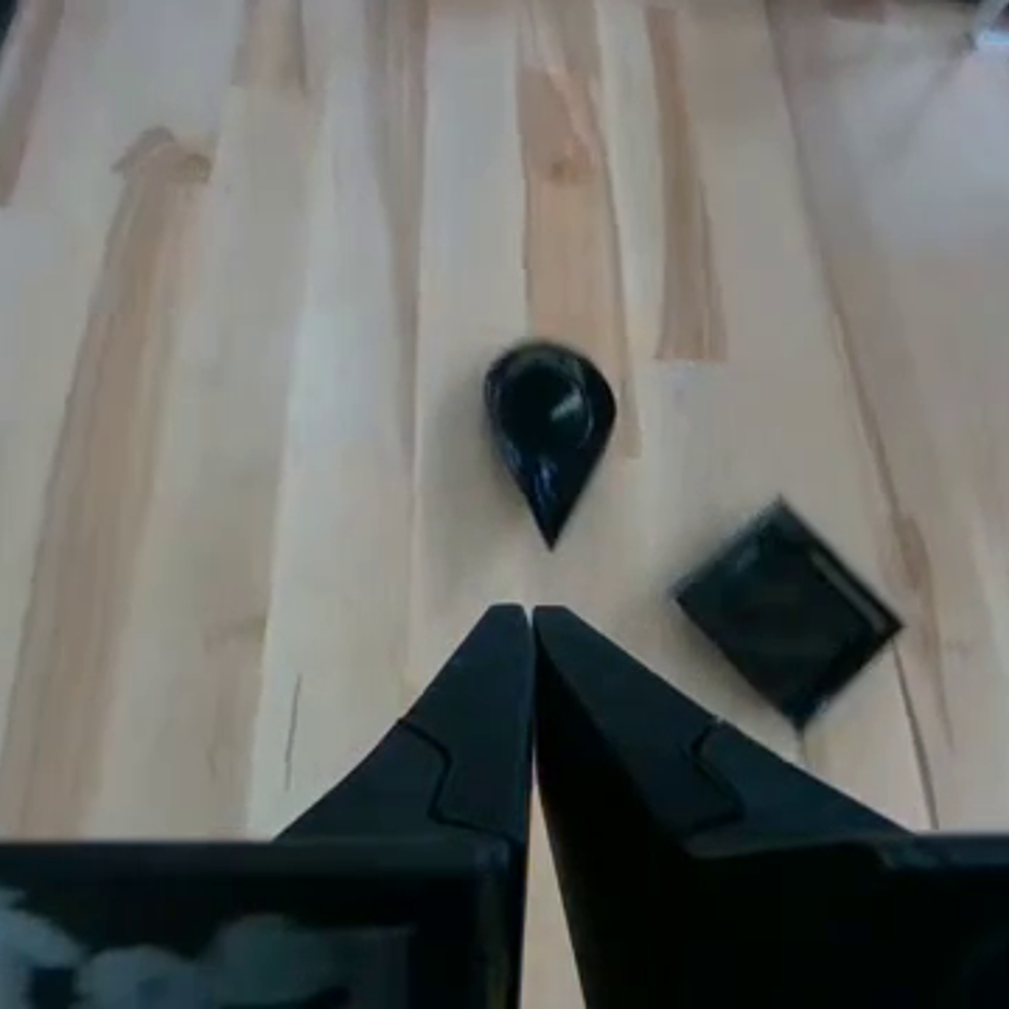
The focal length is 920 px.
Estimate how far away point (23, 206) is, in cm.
35.8
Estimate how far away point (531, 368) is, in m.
0.347
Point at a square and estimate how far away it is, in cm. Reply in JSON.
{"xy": [777, 601], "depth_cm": 31.7}
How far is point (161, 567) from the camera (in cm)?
29.9
